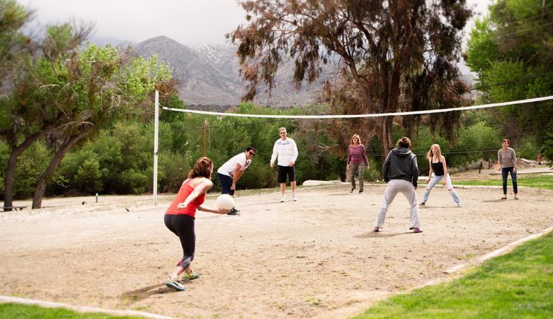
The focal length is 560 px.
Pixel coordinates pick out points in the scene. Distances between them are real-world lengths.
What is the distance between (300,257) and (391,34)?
22954 mm

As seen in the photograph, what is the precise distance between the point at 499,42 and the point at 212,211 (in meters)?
33.2

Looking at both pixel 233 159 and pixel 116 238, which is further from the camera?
pixel 233 159

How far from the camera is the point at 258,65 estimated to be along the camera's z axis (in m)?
31.5

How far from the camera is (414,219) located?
9.97 meters

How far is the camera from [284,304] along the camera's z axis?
5.56 m

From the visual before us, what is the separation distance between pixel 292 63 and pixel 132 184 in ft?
59.4

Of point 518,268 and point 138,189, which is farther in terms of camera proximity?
point 138,189

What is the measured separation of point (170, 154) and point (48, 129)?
2303 centimetres

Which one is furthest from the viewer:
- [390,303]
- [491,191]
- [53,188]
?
[53,188]

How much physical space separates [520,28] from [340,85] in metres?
11.8

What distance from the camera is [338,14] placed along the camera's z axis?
98.0 feet

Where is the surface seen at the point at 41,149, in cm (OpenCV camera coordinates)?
(-1311, -56, 3157)

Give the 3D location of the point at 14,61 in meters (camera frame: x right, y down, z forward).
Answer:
(-6.97, -2.61, 15.12)

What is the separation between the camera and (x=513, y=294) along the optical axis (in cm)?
540

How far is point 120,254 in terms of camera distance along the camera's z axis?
27.2 feet

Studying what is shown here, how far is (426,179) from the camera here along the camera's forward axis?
2336cm

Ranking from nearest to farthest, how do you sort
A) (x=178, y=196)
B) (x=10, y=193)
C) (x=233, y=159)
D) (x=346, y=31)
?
(x=178, y=196) → (x=233, y=159) → (x=10, y=193) → (x=346, y=31)

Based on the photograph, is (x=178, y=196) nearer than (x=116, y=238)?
Yes

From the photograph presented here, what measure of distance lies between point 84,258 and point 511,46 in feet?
108

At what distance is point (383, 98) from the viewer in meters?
29.6

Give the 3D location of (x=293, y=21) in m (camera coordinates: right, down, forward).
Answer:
(0.96, -7.60, 30.80)

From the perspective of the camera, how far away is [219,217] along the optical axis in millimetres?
12330
